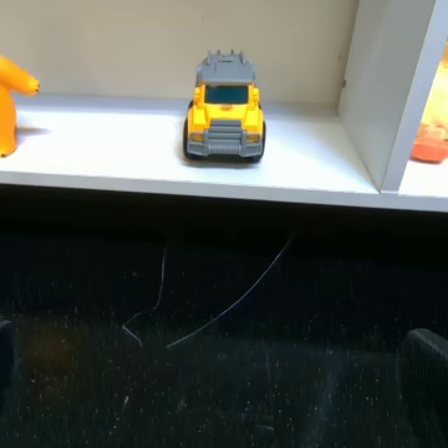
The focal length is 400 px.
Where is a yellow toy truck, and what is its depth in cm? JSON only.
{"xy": [225, 125], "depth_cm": 29.0}
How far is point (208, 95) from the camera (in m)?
0.294
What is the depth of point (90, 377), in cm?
26.5
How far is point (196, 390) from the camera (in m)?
0.256
